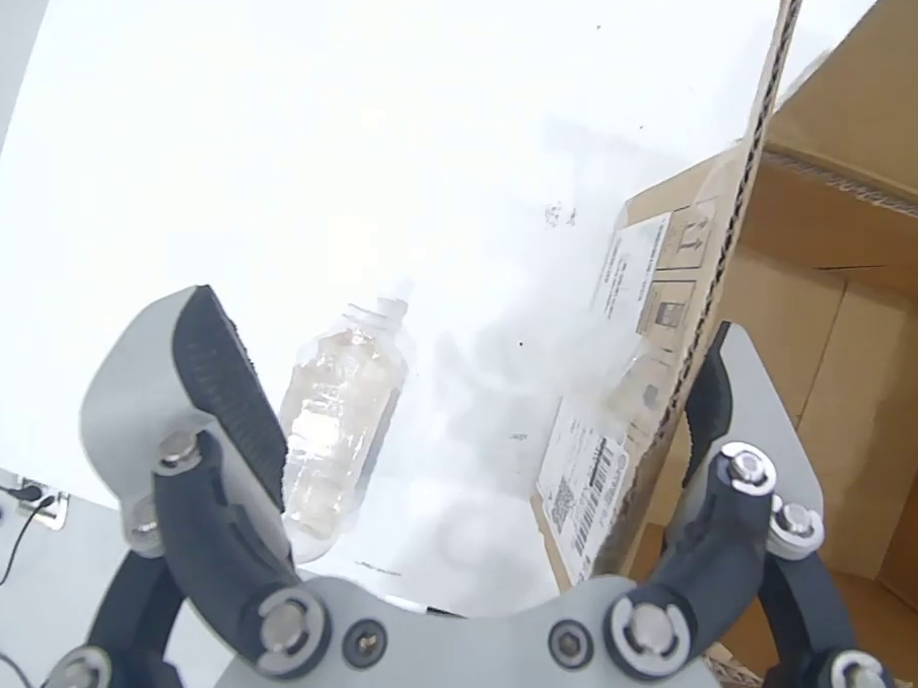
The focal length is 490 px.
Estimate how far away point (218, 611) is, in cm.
6.4
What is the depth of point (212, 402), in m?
0.090
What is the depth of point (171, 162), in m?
0.343
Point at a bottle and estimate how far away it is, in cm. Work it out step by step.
Pixel: (335, 410)
Edges: (281, 404), (380, 442)
Apparent span = sqrt((380 - 281)**2 + (442 - 404)**2) = 106 px
Physical span ~ 7.8 cm
Distance = focal length * physical span / apparent span = 490 * 7.8 / 106 = 36.1 cm
